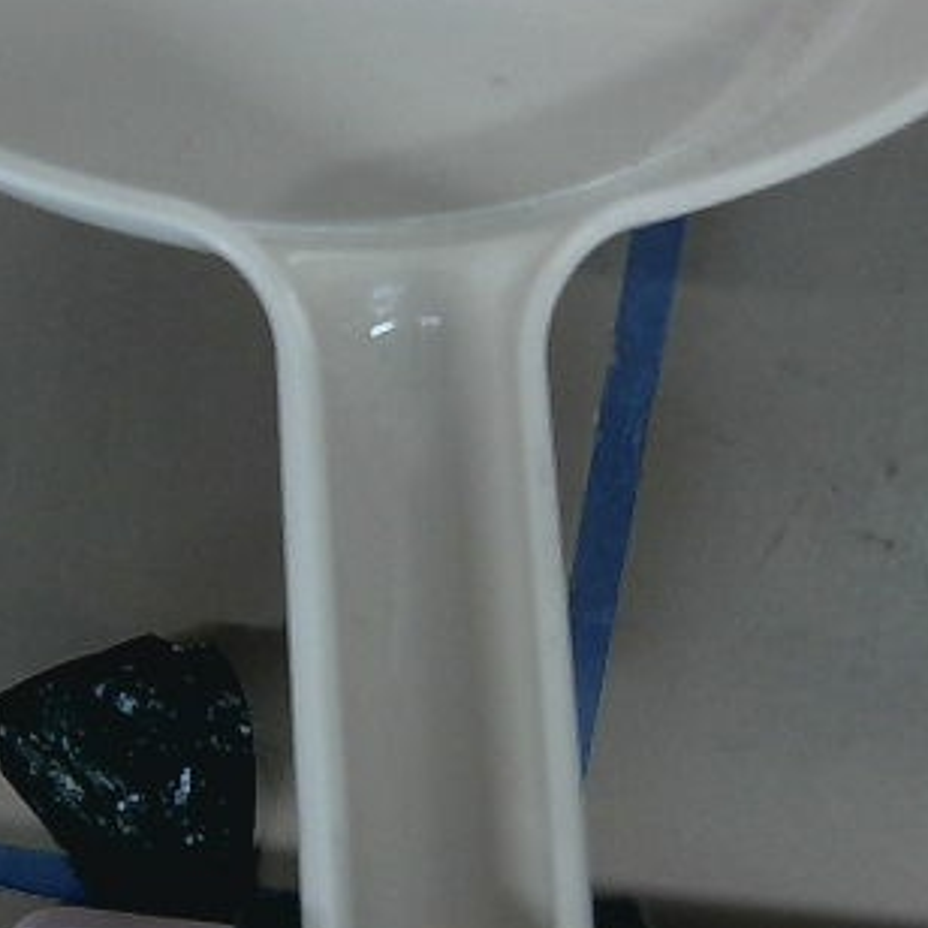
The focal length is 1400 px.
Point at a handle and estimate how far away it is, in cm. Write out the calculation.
Pixel: (441, 839)
Endpoints: (294, 736), (573, 725)
Size in pixels = √((573 − 294)² + (736 − 725)²) = 279 px
Actual size ≈ 2.9 cm
Distance = focal length × actual size / size in pixels = 1400 × 2.9 / 279 = 14.6 cm
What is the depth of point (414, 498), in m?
0.15
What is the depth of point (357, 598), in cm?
15.1
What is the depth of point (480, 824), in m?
0.15
